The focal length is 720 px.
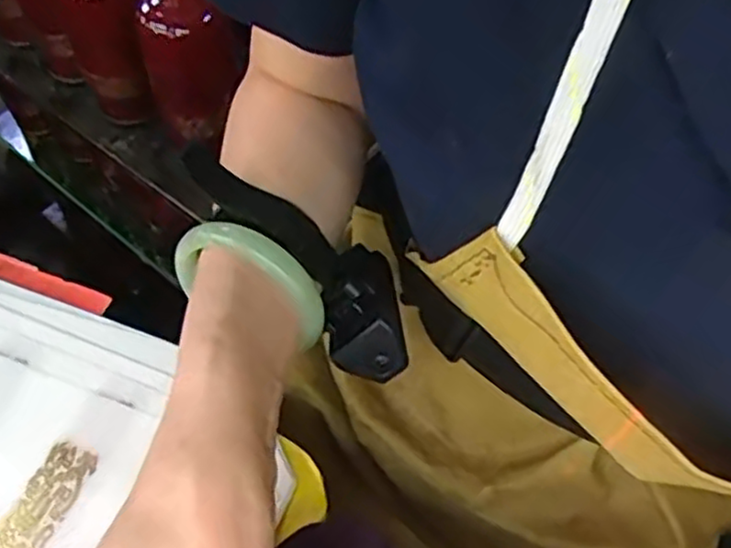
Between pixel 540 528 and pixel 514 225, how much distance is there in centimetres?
21.8

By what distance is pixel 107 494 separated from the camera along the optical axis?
330 mm

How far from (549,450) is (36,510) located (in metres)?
0.252

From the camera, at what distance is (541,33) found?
19.5 cm

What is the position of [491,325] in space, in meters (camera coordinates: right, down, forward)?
(0.041, 0.018, 0.243)

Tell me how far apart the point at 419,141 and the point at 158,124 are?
0.589 meters

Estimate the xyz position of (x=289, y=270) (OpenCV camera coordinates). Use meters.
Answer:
(-0.034, -0.001, 0.310)

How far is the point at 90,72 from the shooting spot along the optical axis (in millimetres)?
730

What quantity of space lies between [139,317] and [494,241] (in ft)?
3.417

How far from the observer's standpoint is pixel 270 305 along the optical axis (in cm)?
29.4

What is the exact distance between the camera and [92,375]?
0.362m

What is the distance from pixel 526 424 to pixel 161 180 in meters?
0.538

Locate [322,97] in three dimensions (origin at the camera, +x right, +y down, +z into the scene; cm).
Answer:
(-2.3, -8.9, 36.9)

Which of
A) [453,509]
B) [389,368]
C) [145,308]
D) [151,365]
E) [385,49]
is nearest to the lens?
[385,49]

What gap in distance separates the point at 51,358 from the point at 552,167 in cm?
28.4

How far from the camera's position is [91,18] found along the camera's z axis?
68.1cm

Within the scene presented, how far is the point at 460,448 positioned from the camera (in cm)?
39.4

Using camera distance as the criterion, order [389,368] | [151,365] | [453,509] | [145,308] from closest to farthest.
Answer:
[389,368], [151,365], [453,509], [145,308]

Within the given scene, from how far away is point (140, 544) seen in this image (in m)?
0.216

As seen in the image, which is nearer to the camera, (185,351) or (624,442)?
(624,442)

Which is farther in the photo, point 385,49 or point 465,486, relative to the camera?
point 465,486

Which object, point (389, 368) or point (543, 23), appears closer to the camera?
point (543, 23)

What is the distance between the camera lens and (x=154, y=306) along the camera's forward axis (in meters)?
1.191
